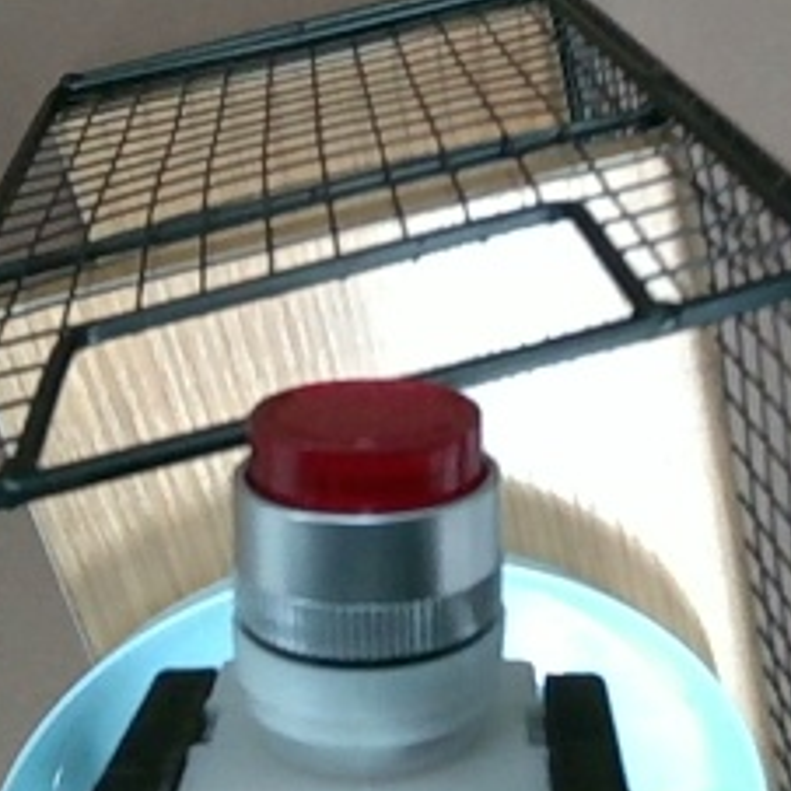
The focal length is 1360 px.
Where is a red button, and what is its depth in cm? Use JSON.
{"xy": [337, 446], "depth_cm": 13.3}
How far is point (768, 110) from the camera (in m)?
0.450
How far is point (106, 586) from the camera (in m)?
0.297
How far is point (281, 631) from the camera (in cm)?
13.2
